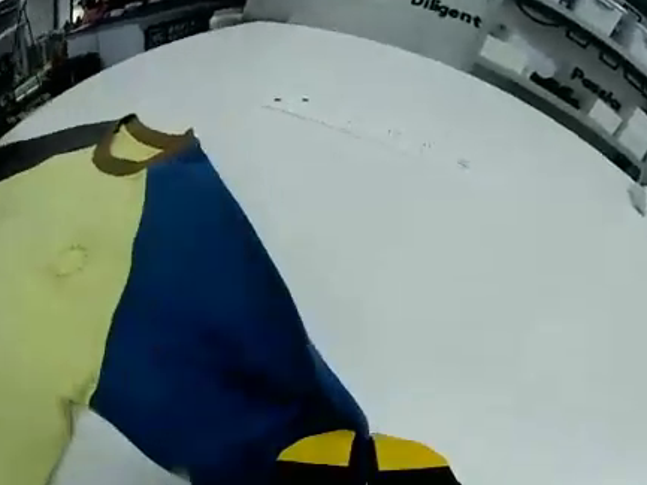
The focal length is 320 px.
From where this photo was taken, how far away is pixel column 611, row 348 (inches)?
approximately 7.0 inches
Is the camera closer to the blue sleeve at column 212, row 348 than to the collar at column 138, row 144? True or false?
true
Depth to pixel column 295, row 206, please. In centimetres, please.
approximately 23.0 centimetres
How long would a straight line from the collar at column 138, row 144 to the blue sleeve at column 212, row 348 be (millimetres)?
approximately 232 millimetres
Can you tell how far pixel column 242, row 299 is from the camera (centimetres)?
approximately 16.0 centimetres
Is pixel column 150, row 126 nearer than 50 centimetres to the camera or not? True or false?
true
